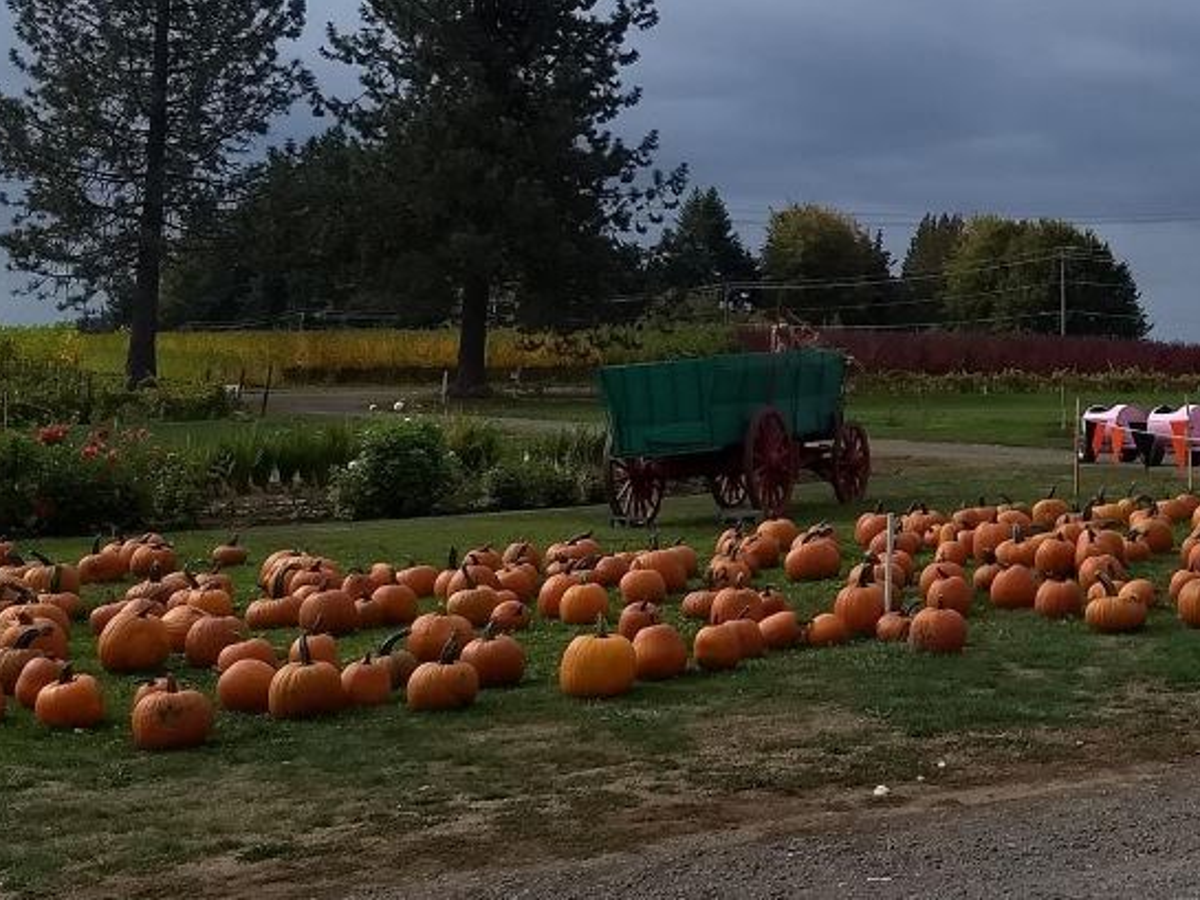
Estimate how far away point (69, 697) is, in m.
7.938
